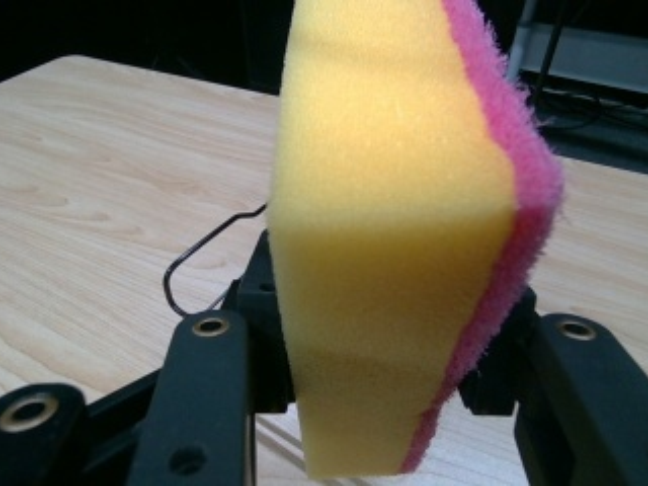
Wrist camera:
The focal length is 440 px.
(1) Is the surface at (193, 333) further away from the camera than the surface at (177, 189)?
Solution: no
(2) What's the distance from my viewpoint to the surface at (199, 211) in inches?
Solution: 14.0 in
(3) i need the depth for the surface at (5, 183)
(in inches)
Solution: 15.7 in
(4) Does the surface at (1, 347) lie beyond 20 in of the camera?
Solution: no
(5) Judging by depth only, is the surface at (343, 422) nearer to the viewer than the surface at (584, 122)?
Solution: yes
